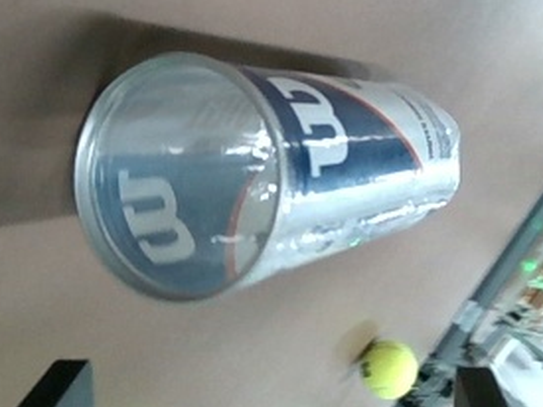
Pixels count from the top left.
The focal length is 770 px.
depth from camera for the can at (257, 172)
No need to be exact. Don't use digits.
twenty-five centimetres
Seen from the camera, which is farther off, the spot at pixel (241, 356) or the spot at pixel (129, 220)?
the spot at pixel (241, 356)
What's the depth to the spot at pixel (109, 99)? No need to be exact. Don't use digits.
twenty-four centimetres
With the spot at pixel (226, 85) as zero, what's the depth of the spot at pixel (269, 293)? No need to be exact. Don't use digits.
twenty-seven centimetres
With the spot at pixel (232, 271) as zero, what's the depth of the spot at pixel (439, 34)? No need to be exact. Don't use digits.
twenty-one centimetres
